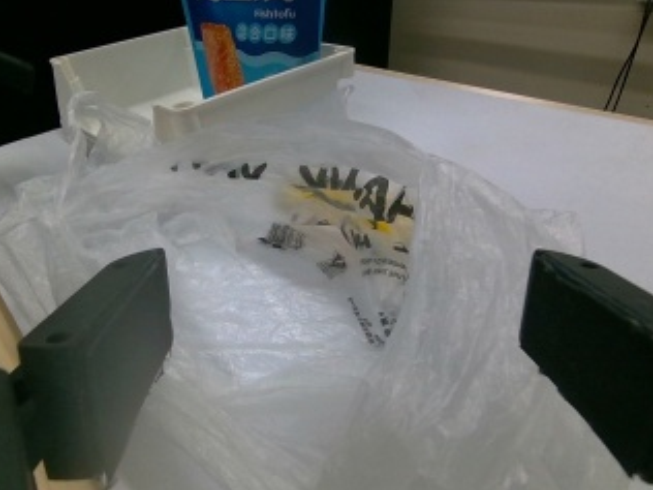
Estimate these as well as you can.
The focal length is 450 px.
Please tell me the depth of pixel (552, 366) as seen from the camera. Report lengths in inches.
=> ~3.5 inches
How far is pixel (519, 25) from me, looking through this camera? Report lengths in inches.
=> ~54.7 inches
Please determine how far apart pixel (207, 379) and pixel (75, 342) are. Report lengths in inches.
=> ~6.6 inches
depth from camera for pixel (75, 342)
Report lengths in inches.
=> ~2.4 inches
